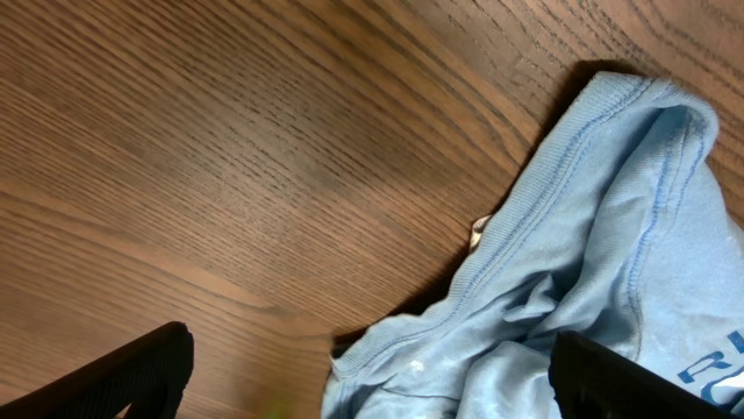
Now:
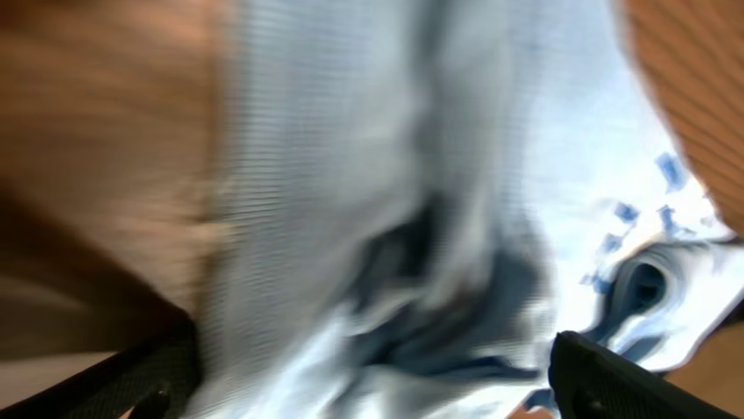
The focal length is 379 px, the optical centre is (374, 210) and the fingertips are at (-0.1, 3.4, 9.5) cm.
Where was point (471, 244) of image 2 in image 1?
[593, 297]
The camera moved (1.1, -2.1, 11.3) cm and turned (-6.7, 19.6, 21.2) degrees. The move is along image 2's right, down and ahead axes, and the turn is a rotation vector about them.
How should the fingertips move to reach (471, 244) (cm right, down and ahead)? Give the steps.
In image 1: (593, 297)
Lens distortion: small
Corrected for the turn = (593, 297) rotated by (6.7, -19.6, -21.2) degrees = (451, 193)
Disparity in y = 193 - 244 = -51 px
Pixels from centre = 193 - 210 = -17 px
Depth = (focal length * move down - pixels from centre * move ahead) / disparity = (379 * (-2.1) - (-17) * 11.3) / (-51) = (-795.9 - (-192.1)) / (-51) = -603.8 / (-51) = 11.8 cm
Right of the camera = (x - centre x) * depth / focal length = (471 - 374) * 11.8 / 379 = 3.0 cm
Down from the camera = (y - centre y) * depth / focal length = (244 - 210) * 11.8 / 379 = 1.1 cm
From the fingertips = (right, down, depth) - fingertips = (3.0, 1.1, 11.8) - (-0.1, 3.4, 9.5) = (3.1, -2.3, 2.3) cm
Between the fingers? no
